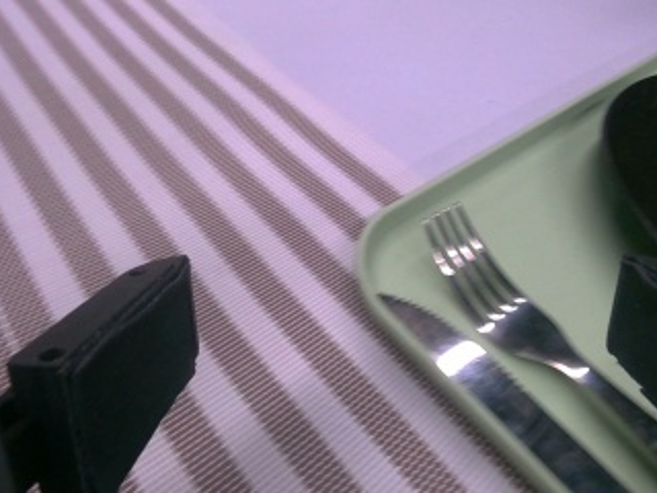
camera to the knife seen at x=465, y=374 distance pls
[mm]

141 mm

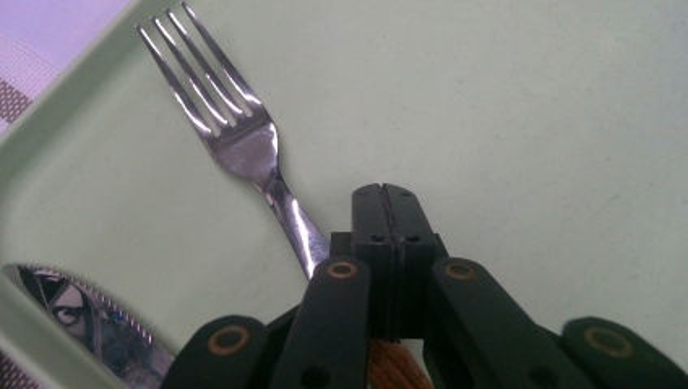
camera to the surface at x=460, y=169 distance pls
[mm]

120 mm

